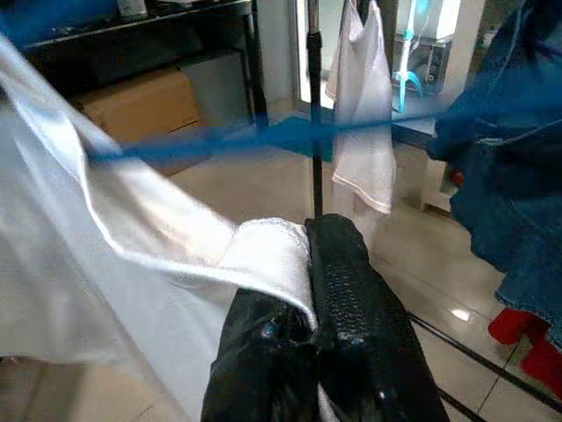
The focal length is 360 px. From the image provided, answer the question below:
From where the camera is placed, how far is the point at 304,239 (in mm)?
79

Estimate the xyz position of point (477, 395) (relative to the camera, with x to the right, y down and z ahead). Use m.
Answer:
(0.477, 0.466, 0.852)

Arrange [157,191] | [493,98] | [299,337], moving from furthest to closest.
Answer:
[493,98]
[157,191]
[299,337]

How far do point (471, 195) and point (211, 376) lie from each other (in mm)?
640

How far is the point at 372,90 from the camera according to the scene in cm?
53.6

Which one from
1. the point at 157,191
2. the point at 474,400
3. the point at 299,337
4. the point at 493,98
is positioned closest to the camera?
the point at 299,337

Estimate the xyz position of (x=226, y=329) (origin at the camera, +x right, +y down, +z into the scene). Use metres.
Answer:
(-0.010, 0.023, 0.065)

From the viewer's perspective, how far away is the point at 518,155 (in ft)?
1.541

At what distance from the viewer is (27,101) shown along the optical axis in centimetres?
14.2

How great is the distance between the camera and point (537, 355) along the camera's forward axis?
0.744 m

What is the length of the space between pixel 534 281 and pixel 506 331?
15.51 inches

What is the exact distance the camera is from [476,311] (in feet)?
3.404

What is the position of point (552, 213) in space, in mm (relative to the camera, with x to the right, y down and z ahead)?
(342, 13, 443)

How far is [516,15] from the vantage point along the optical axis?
0.482m

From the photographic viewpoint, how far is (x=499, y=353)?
3.053 feet

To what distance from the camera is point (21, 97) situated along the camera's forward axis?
0.471ft

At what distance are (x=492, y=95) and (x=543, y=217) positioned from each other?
20.0 cm

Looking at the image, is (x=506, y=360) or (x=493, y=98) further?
(x=506, y=360)

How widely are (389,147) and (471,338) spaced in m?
0.721

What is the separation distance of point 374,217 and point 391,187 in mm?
97

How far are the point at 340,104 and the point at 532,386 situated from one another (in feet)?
2.676

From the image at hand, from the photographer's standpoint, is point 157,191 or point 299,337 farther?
point 157,191

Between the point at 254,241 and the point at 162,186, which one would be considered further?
the point at 162,186
